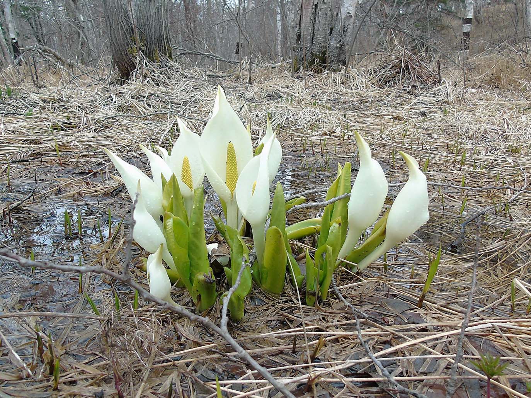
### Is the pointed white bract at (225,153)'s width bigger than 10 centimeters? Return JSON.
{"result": false}

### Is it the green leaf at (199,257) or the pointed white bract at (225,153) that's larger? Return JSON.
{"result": "pointed white bract"}

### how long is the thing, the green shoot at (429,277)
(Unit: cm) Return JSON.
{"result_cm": 7.6}

